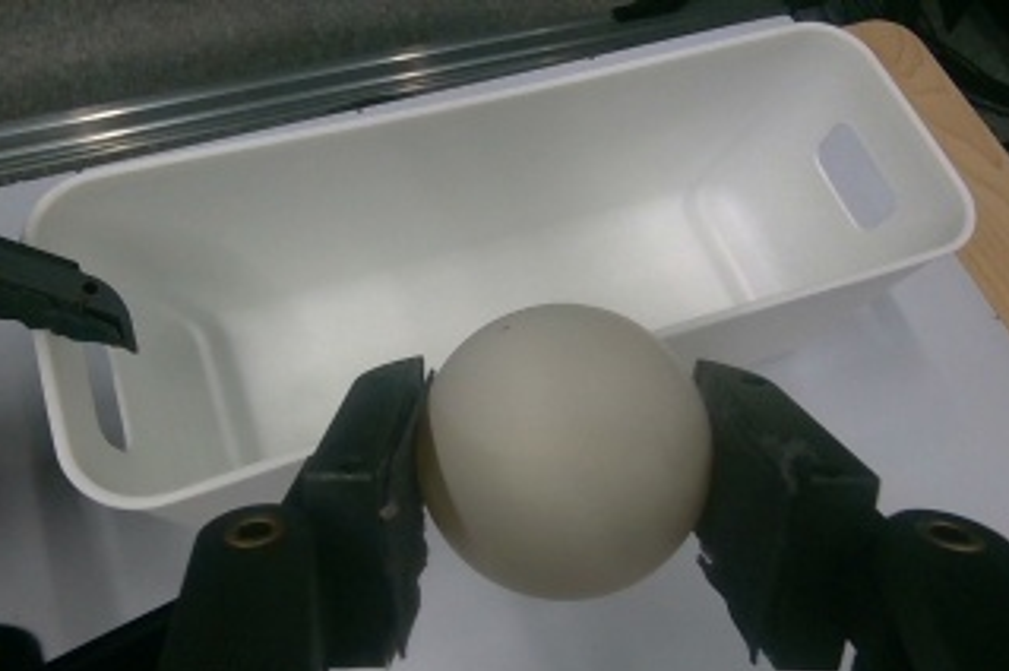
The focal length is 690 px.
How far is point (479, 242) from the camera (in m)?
0.29
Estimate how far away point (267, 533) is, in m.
0.07
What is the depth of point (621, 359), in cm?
9.2
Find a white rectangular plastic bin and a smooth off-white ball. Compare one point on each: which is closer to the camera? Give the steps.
White rectangular plastic bin: at (700, 185), depth ≈ 31.6 cm
Smooth off-white ball: at (567, 444), depth ≈ 8.5 cm
Comparison: 8.5 < 31.6
Answer: smooth off-white ball
